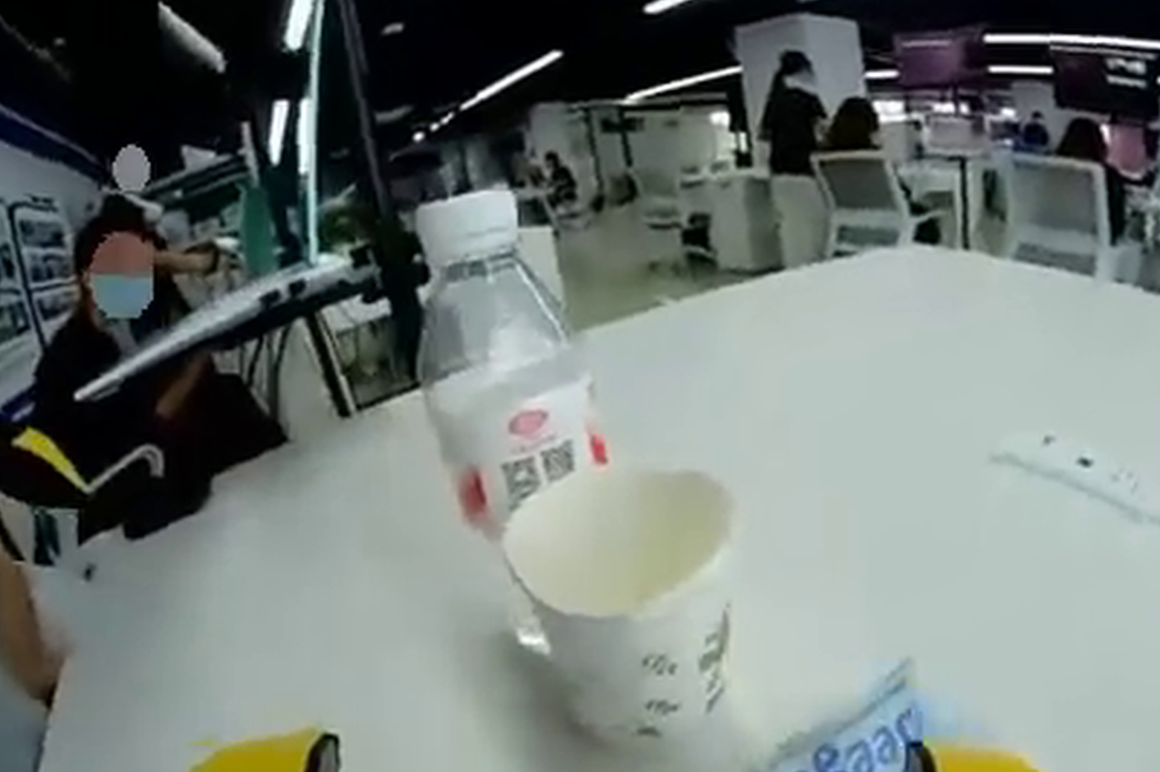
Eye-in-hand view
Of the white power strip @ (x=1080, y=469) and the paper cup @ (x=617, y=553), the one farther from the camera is the white power strip.
